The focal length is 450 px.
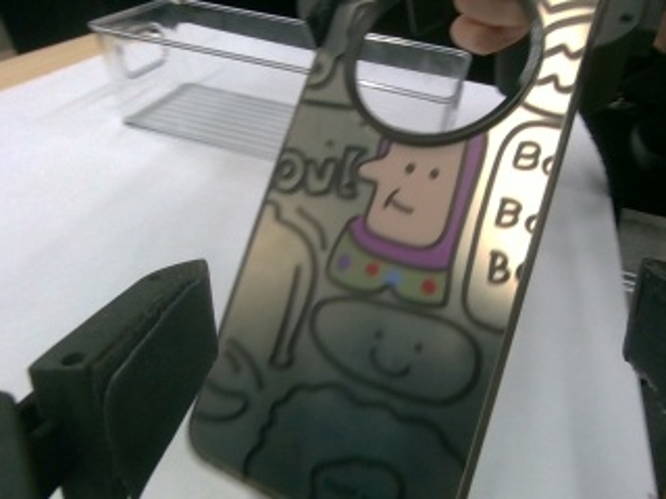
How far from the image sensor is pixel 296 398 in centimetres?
12.2

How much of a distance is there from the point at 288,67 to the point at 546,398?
0.241 m

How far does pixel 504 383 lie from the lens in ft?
0.676

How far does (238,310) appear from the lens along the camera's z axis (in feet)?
0.438

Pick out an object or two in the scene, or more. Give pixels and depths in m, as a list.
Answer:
- tray (242, 94): 0.423 m
- case (390, 312): 0.115 m

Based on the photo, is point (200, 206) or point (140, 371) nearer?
point (140, 371)

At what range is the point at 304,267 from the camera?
0.127 meters

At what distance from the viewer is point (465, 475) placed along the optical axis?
0.102m

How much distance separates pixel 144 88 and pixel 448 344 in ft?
1.180

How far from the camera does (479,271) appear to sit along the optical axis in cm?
10.8

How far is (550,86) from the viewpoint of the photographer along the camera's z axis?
0.111 m

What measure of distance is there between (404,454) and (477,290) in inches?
1.71

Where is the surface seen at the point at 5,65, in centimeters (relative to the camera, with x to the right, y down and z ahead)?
(-33.2, -18.8, 48.9)

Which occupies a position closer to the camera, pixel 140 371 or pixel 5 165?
pixel 140 371

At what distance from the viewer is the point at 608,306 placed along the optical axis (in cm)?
24.2

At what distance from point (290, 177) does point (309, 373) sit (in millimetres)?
56

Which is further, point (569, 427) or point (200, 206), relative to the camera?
point (200, 206)

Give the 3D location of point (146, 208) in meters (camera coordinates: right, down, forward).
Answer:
(-0.115, -0.025, 0.292)
